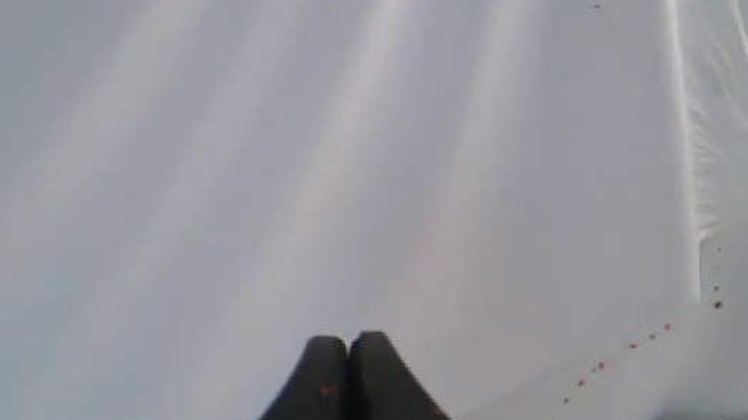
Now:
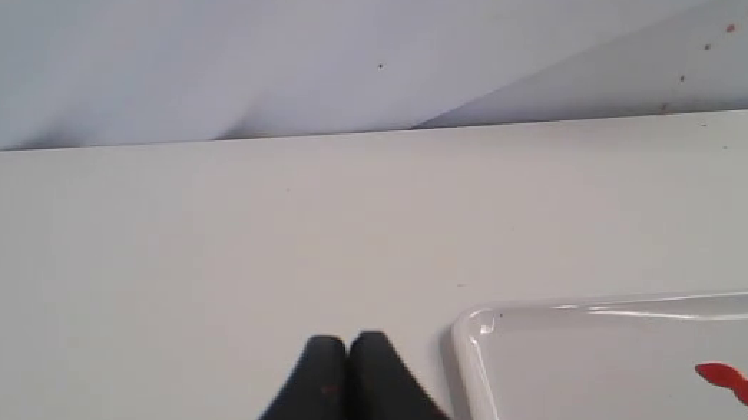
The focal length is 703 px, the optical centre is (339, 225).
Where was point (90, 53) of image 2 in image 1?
out of view
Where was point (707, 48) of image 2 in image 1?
[566, 400]
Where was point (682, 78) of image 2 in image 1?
out of view
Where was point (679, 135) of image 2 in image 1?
out of view
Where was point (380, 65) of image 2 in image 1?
out of view
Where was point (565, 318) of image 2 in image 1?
out of view
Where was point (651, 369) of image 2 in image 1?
out of view
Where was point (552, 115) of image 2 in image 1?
out of view
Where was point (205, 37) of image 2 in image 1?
out of view
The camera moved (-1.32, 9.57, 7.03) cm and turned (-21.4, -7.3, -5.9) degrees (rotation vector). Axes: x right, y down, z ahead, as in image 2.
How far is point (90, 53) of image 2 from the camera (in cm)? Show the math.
Match in image 1: out of view, so can't triangulate
Depth ≈ 63.7 cm
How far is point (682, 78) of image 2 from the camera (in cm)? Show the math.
Match in image 1: out of view, so can't triangulate
Depth ≈ 66.4 cm
